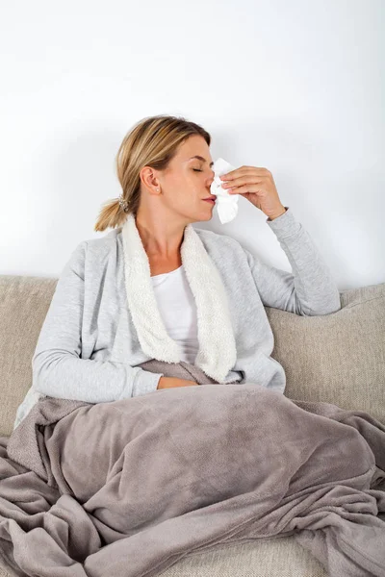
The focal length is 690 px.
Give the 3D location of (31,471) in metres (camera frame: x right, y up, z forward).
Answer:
(-0.39, -0.44, 1.68)

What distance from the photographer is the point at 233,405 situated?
148 centimetres

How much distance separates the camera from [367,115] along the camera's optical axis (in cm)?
212

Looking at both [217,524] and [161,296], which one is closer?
[217,524]

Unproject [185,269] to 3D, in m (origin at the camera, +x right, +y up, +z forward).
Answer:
(-0.02, 0.05, 2.01)

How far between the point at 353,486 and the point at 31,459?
76cm

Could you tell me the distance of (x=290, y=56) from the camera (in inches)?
83.8

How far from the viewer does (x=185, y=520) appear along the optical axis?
137cm

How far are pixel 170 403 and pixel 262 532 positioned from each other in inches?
13.0

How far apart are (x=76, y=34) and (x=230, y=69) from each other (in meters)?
0.52

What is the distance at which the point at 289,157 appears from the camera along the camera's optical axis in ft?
7.21

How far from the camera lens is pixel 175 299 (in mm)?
1983

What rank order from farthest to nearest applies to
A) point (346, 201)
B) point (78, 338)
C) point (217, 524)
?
point (346, 201)
point (78, 338)
point (217, 524)

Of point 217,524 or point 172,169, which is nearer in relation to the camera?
point 217,524

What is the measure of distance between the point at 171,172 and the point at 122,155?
183mm

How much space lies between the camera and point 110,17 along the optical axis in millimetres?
2209

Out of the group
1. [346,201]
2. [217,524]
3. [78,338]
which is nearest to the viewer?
[217,524]

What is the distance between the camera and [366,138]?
214 centimetres

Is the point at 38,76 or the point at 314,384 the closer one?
the point at 314,384

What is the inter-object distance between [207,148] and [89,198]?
0.50 m

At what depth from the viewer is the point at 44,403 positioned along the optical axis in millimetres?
1754

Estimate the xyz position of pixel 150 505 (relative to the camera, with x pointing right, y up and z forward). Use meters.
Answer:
(-0.09, -0.45, 1.43)

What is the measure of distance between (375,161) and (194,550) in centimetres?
133
